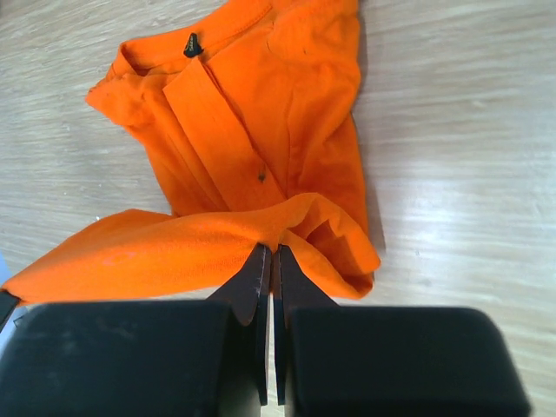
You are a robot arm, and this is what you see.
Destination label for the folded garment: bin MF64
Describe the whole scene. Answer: An orange garment with a collar lies on a pale wood-grain surface, with part of it stretched out to the left. The black jaws of a gripper are at the bottom of the view, close to the cloth. Another dark tip touches the cloth at the left edge.
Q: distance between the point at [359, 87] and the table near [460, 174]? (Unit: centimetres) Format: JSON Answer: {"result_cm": 8.4}
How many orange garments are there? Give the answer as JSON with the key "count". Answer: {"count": 1}
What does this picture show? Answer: It shows a bright orange piece of clothing on a light wood-grain surface, with a black gripper in front of it.
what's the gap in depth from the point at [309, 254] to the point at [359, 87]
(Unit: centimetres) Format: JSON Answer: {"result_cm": 4.8}
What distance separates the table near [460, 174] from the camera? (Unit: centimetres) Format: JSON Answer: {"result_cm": 21.0}
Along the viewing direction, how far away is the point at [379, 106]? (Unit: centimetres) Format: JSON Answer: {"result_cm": 21.8}
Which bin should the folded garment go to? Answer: The folded garment should go to bin MF64.
